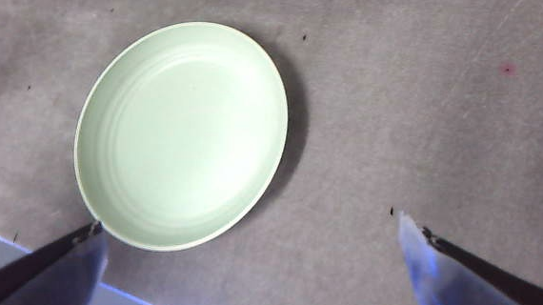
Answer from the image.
For alignment with the plate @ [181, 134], what lateral step should the arm take? Roughly is fine. Tell me briefly.
7 centimetres left, roughly.
Checking: how far is the plate from my camera right now? Roughly is fine. Tell me briefly.
38 centimetres from the camera.
